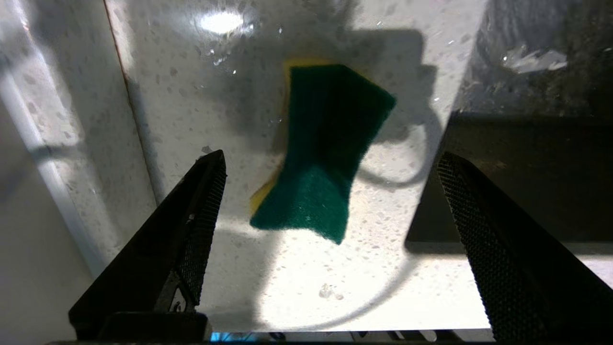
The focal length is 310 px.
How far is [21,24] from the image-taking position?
100mm

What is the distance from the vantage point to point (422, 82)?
15.9 centimetres

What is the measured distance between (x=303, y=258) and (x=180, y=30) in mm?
163

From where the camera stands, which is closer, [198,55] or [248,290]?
[198,55]

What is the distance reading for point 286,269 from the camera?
0.762 ft

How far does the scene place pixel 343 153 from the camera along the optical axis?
157 millimetres

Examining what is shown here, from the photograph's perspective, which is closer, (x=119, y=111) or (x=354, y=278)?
(x=119, y=111)

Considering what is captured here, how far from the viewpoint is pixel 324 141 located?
15.4cm

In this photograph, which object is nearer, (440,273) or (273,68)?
(273,68)

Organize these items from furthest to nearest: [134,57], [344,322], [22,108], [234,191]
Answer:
[344,322], [234,191], [134,57], [22,108]

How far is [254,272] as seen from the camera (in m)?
0.232

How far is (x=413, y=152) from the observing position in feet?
0.594

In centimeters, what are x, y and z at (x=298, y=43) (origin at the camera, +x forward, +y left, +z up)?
(14.5, 0.4, 6.2)

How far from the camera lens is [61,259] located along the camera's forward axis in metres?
0.138

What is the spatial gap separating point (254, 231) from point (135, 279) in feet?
0.458

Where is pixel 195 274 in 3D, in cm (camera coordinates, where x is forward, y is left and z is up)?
(9.0, 3.2, -2.8)

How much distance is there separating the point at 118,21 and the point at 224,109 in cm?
5.8

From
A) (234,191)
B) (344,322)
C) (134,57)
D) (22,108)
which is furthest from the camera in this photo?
(344,322)

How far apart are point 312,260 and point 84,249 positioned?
140 mm

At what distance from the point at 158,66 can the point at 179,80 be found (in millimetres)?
11

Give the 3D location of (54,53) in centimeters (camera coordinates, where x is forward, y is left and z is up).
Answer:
(11.1, 9.1, 4.5)

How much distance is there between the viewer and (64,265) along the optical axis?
14.0 cm

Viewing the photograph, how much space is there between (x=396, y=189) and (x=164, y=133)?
0.140 meters
